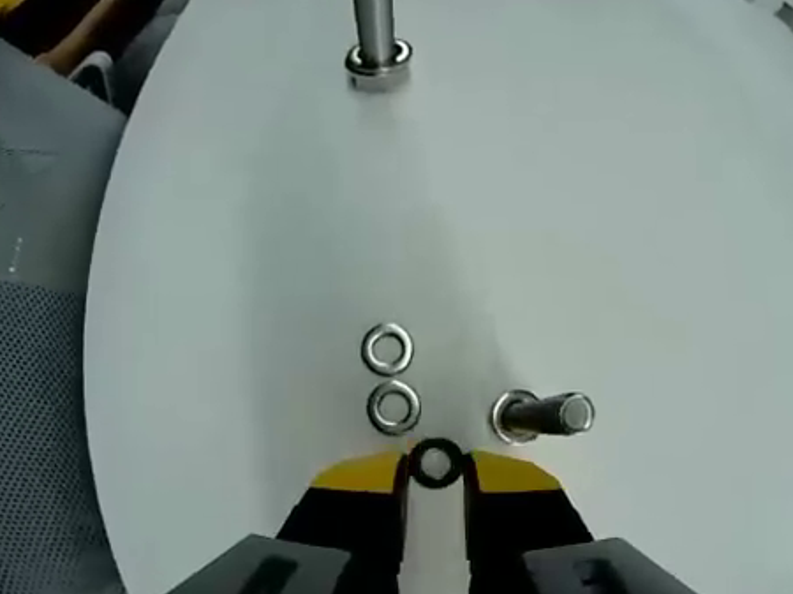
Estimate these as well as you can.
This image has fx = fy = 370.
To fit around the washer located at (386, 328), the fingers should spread 2 cm.
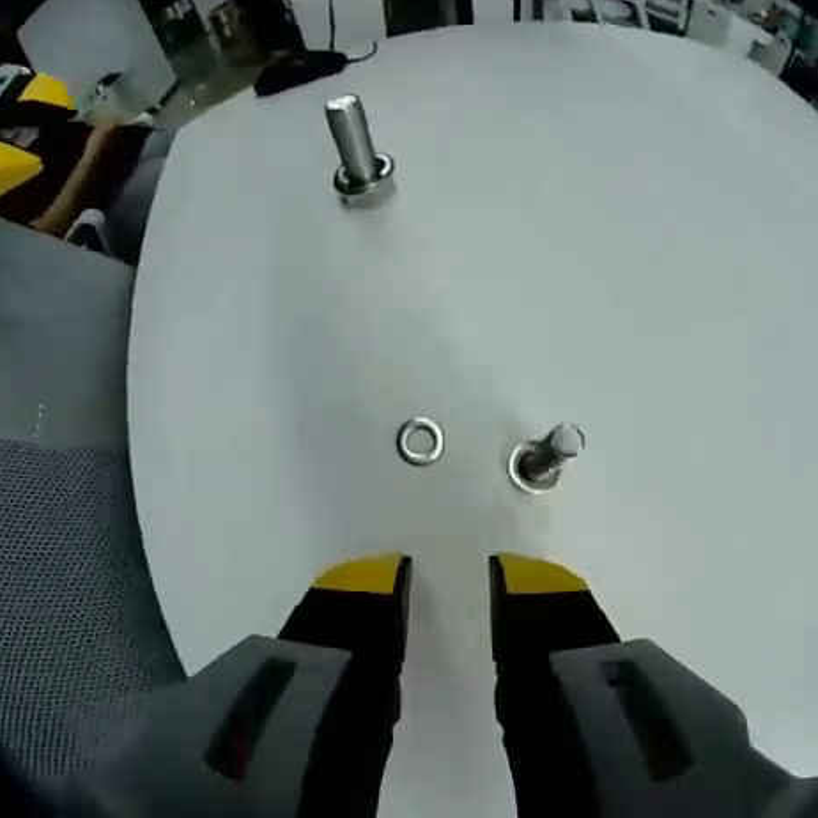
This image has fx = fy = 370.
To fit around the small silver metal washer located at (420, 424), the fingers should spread 2 cm.
